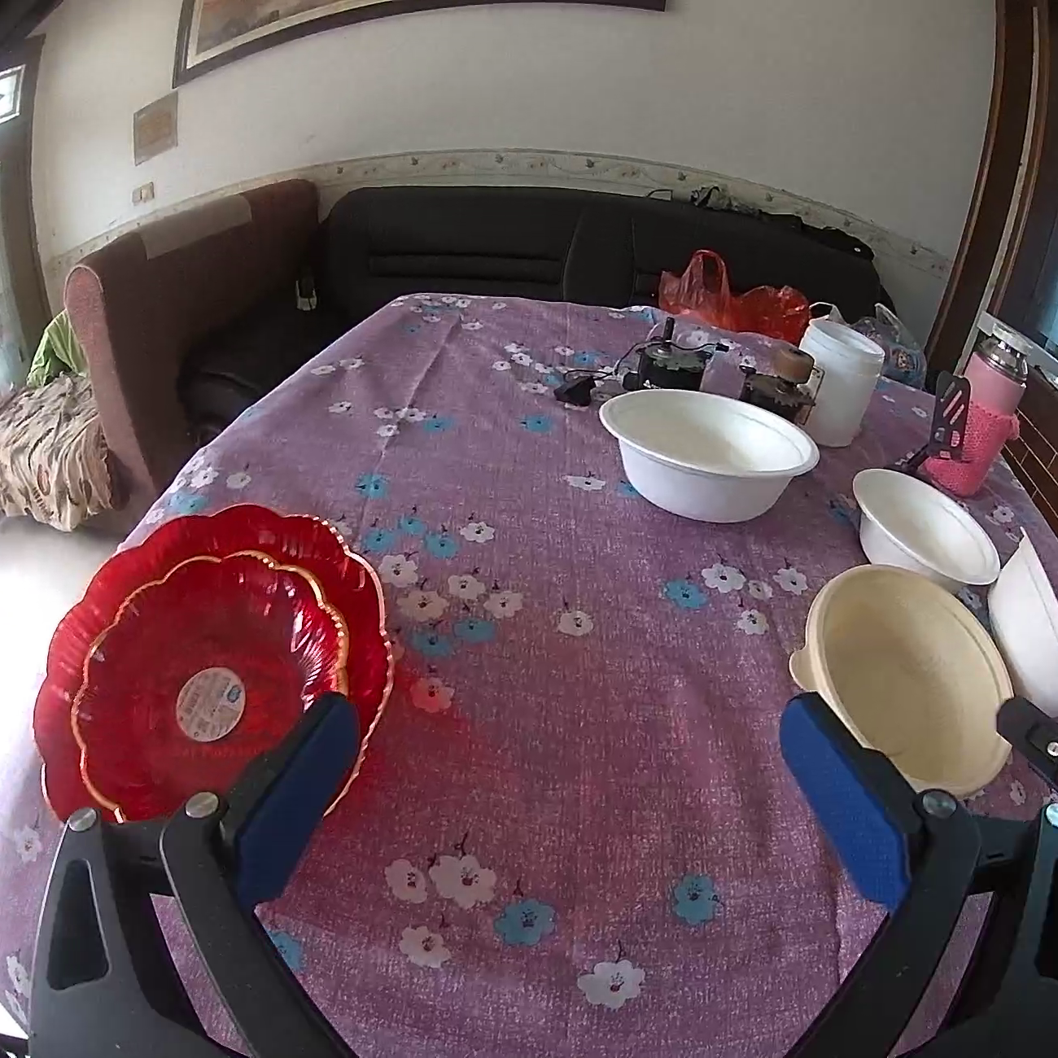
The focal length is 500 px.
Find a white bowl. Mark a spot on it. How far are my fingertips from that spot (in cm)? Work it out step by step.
Where the fingertips would meet: pixel (569, 678), depth ≈ 13.1 cm
White bowl: pixel (732, 442), depth ≈ 37.8 cm
Forward = object depth − fingertip depth = 37.8 − 13.1 = 24.7 cm
Right of the fingertips ≈ 12.9 cm
Down from the fingertips ≈ -11.9 cm
Distance = √(forward² + right² + down²) = √(24.7² + 12.9² + (-11.9)²) = 30.3 cm
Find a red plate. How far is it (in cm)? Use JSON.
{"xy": [302, 541], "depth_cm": 23.4}
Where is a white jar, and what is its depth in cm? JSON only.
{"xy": [849, 361], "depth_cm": 37.8}
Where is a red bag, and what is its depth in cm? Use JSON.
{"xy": [767, 310], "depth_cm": 106.9}
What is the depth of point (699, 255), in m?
0.980
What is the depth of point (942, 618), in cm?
24.5
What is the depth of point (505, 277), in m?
1.306
